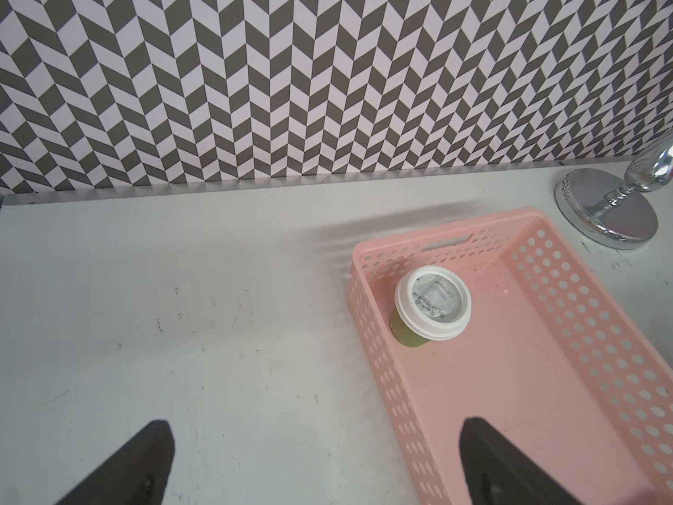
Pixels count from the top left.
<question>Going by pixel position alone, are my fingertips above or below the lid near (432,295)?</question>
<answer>below</answer>
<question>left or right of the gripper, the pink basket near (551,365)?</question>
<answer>right</answer>
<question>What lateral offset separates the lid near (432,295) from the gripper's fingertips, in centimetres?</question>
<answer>right: 13.4</answer>
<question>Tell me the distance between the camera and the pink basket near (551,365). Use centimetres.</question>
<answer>35.3</answer>
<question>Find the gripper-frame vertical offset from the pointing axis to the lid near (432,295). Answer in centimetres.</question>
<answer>down: 8.4</answer>
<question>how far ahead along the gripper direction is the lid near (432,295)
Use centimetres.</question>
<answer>19.1</answer>
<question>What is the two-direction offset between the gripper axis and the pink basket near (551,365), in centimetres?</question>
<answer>right: 29.7, down: 18.1</answer>
